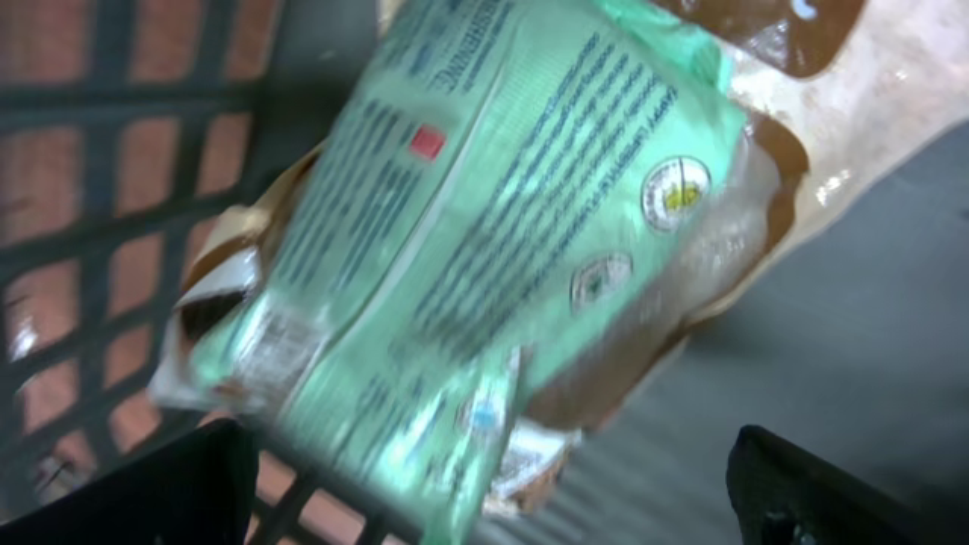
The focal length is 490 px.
Query: Given the gripper's current pointing direction, how far ahead of the fingertips is the mint-green packet? Reply in plain English.
Result: 16 millimetres in the pointing direction.
Query: I need to line up with the mint-green packet. How far sideways? Reply in plain English.
Result: It's 8 millimetres right.
Query: How far above or below the gripper's pointing line is the mint-green packet in the wrist camera image? Reply in plain English.
Result: That's 52 millimetres up, gripper frame.
